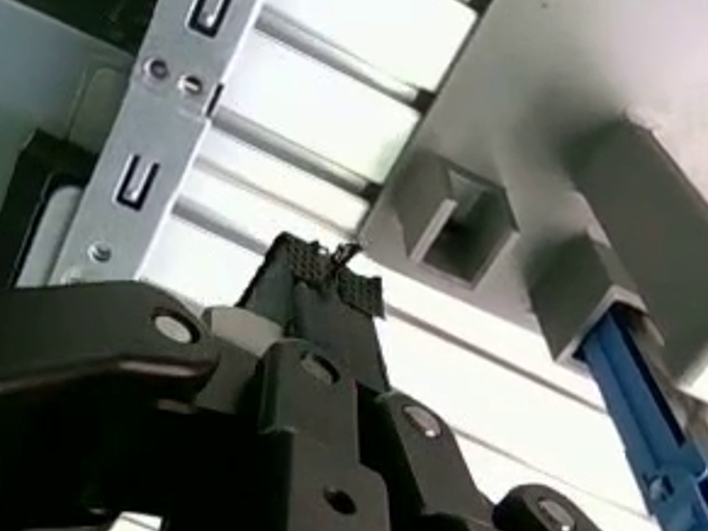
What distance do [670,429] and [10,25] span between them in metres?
0.218

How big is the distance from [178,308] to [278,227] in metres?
0.261

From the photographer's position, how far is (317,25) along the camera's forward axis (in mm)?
345

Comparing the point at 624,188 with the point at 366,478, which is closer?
the point at 366,478

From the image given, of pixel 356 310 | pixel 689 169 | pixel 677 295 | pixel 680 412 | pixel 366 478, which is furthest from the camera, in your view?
pixel 689 169

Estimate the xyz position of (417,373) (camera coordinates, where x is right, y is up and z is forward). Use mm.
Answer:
(27, -47, 414)

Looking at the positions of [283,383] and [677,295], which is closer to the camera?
[283,383]

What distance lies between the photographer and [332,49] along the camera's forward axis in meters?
0.350

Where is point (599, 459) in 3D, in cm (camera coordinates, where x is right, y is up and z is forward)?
(11.0, -8.7, 43.8)

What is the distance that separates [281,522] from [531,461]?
1.213 feet

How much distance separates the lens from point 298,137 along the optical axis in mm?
364

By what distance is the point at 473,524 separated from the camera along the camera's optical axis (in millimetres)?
101

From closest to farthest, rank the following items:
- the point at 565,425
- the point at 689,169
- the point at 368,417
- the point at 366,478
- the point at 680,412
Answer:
the point at 366,478
the point at 368,417
the point at 680,412
the point at 689,169
the point at 565,425

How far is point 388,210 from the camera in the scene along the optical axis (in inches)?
14.77

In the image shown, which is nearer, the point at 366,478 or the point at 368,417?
the point at 366,478

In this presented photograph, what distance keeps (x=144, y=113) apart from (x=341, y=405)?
0.086 meters

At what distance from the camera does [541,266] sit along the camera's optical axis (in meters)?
0.387

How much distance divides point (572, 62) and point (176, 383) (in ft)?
0.902

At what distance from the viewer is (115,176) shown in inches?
7.35

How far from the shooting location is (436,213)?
0.333 m

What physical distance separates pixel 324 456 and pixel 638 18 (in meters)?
0.284

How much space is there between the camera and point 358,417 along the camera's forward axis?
0.131 metres

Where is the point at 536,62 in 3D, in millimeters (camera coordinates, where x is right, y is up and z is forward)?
(62, 69, 351)
